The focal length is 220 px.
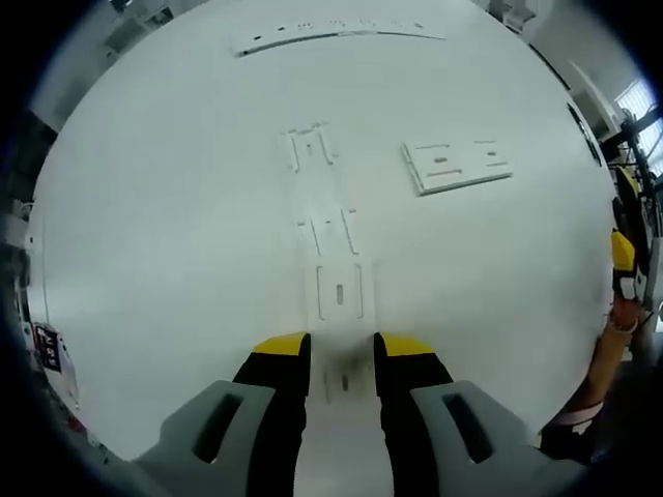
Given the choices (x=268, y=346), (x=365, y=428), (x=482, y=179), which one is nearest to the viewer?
(x=268, y=346)

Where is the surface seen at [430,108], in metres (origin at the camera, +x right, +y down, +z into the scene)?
(0.085, -0.126, 0.164)

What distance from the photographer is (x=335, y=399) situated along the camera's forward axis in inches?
4.93

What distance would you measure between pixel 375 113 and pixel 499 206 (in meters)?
0.133

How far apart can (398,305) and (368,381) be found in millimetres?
57

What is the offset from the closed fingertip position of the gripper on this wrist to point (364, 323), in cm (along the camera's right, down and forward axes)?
(1.8, 0.1, 1.0)

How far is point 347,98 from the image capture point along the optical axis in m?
0.163

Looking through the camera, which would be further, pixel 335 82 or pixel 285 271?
pixel 335 82

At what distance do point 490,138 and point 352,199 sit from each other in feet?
0.521

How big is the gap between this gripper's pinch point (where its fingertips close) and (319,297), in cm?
2.3

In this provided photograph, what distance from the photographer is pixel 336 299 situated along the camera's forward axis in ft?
0.449

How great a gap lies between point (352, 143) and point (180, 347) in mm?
214

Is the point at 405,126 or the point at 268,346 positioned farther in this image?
the point at 405,126

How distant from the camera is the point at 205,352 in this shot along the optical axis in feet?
0.423

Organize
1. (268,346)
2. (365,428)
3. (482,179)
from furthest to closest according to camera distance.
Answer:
(482,179) → (365,428) → (268,346)

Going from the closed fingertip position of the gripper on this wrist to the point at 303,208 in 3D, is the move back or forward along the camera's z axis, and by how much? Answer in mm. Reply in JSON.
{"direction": "forward", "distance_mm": 22}

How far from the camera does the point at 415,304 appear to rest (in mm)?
137

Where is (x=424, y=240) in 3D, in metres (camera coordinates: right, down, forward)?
(0.058, -0.002, 0.144)

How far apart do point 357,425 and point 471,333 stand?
0.110m

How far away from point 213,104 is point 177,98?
82 millimetres

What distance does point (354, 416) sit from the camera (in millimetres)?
123

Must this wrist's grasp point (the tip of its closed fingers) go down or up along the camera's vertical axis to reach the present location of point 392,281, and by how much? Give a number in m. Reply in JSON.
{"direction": "up", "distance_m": 0.026}

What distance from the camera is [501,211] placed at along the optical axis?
149 mm

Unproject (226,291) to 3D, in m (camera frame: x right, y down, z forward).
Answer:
(-0.079, 0.034, 0.136)

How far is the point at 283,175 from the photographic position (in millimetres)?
150

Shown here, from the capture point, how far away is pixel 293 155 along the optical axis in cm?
15.3
